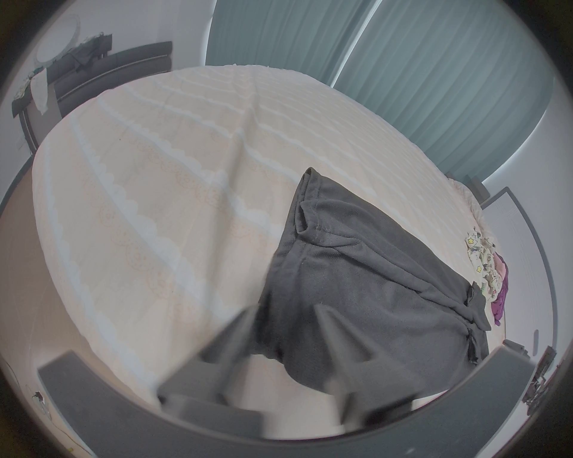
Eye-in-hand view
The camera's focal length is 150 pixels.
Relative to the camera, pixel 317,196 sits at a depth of 16.8 centimetres.
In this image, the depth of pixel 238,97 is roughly 26.5 centimetres.
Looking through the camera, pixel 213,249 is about 10.8 centimetres away.
